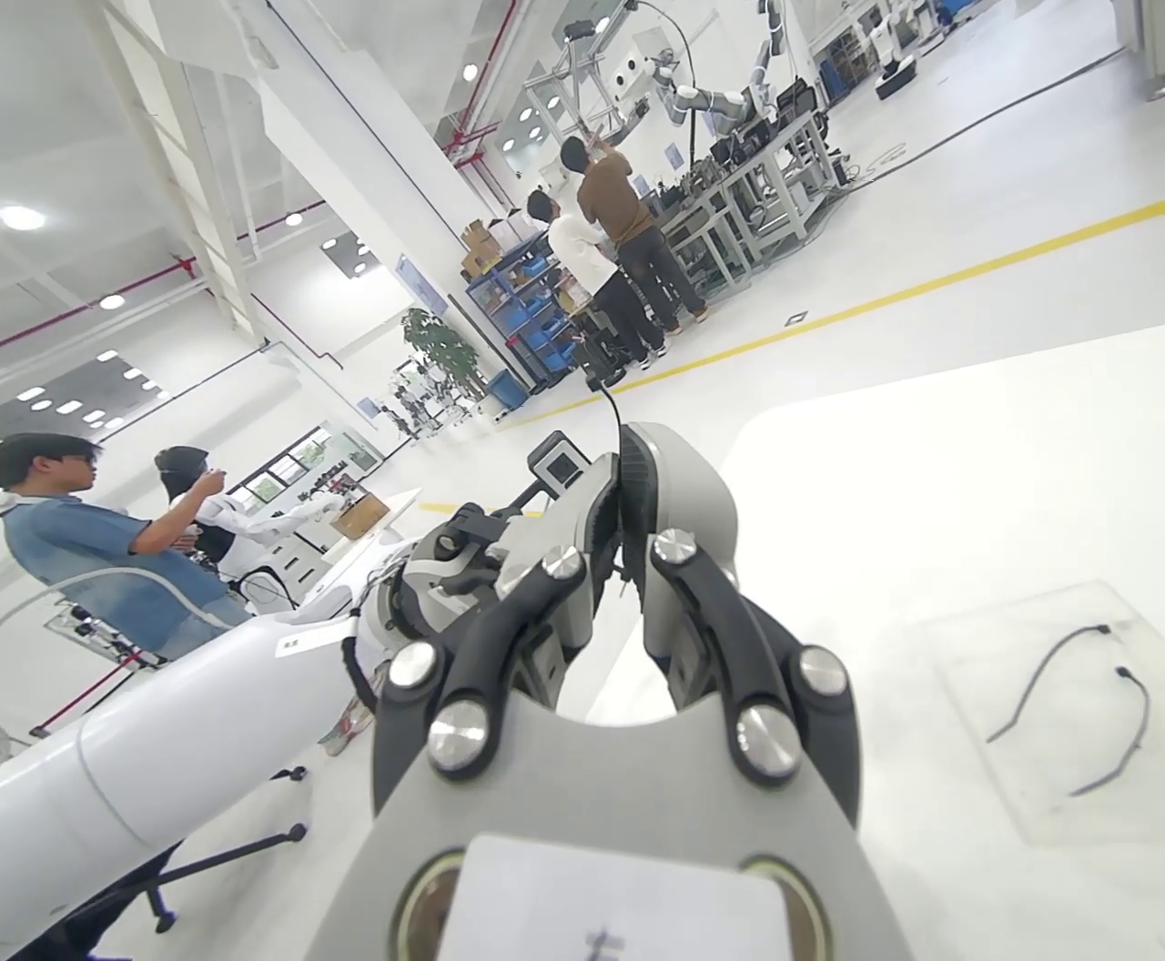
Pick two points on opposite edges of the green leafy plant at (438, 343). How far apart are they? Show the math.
True size: about 129.7 cm
Endpoints: (405, 315), (482, 379)
Size in the image = sqrt((482 - 405)^2 + (379 - 315)^2) = 100 px
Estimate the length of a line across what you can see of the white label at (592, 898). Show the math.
True size: about 3.6 cm
Endpoints: (455, 898), (782, 898)
Size in the image = 782 - 455 = 327 px
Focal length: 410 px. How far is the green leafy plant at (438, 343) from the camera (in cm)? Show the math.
Depth = focal length * true size / size in the image = 410 * 129.7 / 100 = 531.8 cm
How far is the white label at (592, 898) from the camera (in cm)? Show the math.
Depth = focal length * true size / size in the image = 410 * 3.6 / 327 = 4.5 cm
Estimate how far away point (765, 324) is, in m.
2.675
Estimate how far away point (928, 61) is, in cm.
456.5
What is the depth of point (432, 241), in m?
4.577
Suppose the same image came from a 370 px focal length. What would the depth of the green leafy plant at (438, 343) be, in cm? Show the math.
Depth = focal length * true size / size in the image = 370 * 129.7 / 100 = 479.9 cm
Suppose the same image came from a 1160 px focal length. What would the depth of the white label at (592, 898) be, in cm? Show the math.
Depth = focal length * true size / size in the image = 1160 * 3.6 / 327 = 12.8 cm
